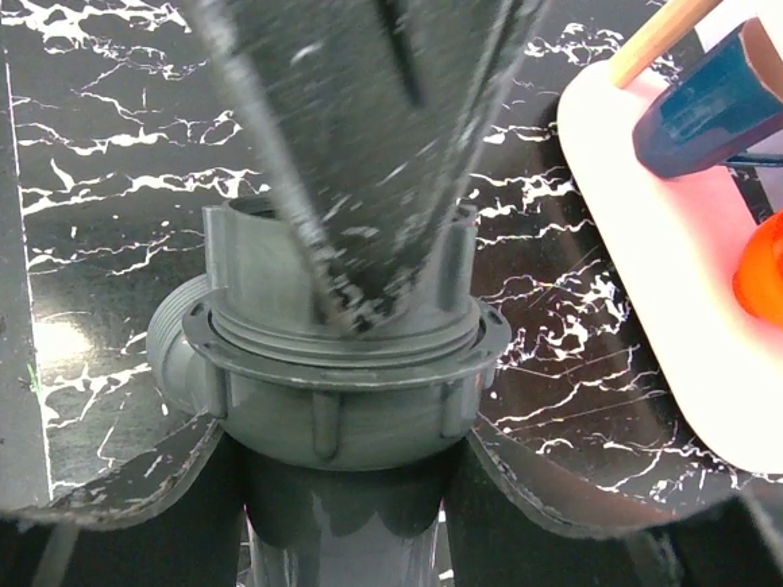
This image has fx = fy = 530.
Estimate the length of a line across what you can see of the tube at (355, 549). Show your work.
Real size ≈ 4.4 cm
Opposite edges: (251, 549), (435, 549)
Size in pixels = 435 − 251 = 184 px
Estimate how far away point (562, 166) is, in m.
0.476
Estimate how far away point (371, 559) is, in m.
0.112
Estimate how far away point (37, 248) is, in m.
0.313
